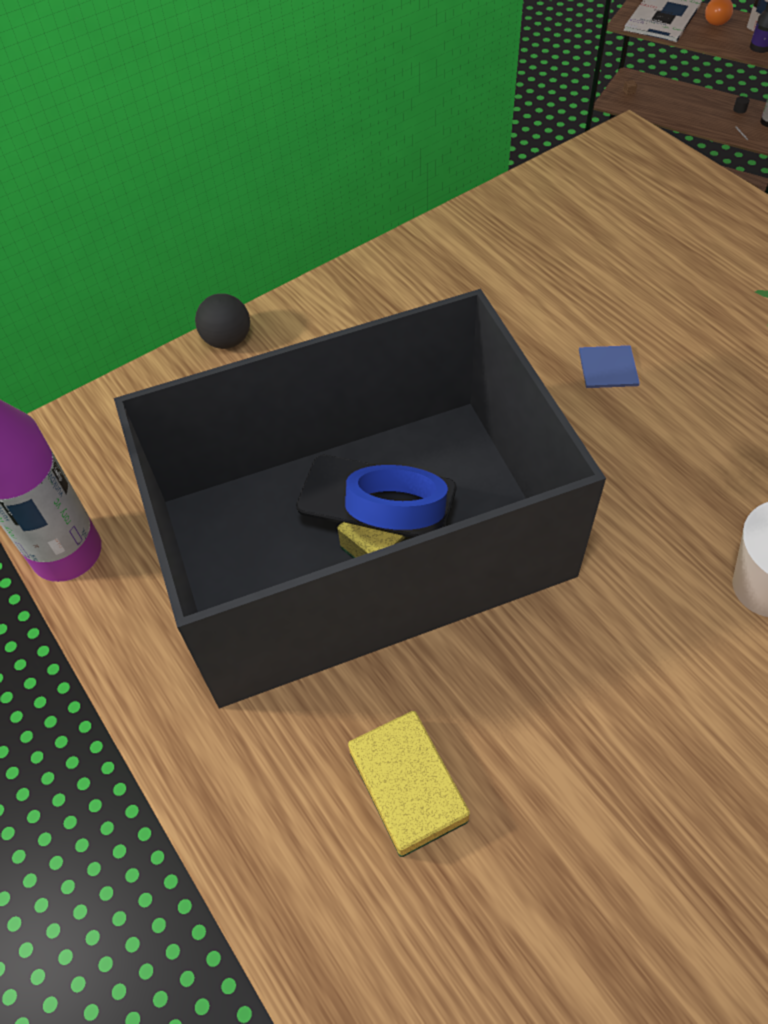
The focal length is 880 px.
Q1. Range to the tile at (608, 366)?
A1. 105.5 centimetres

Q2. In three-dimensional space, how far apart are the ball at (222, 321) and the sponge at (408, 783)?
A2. 58.5 centimetres

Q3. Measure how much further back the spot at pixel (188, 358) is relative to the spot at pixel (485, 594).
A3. 24.3 centimetres

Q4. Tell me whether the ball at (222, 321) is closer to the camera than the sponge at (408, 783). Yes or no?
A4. no

